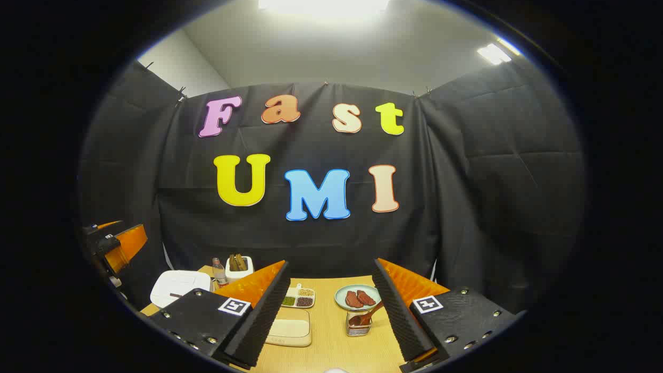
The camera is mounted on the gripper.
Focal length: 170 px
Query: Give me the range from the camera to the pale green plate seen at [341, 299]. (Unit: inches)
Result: approximately 22.5 inches
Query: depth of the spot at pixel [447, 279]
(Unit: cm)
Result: approximately 69.2 centimeters
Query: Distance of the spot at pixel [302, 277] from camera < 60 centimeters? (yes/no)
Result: no
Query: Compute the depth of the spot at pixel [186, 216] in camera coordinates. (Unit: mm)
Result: approximately 744 millimeters
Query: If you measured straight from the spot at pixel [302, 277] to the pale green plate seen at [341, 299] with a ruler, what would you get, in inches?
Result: approximately 14.0 inches
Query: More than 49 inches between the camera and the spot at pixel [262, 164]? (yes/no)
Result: no
